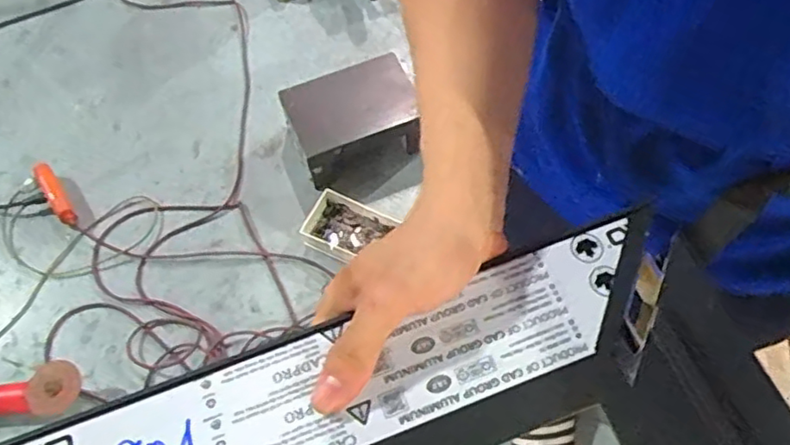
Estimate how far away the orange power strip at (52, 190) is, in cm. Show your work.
Endpoints: (37, 163), (73, 225)
Real size ≈ 16.8 cm
Apparent size = √((73 − 37)² + (225 − 163)²) = 72 px
Focal length ≈ 630 px
Depth = focal length × real size ÷ apparent size = 630 × 16.8 ÷ 72 = 147.0 cm
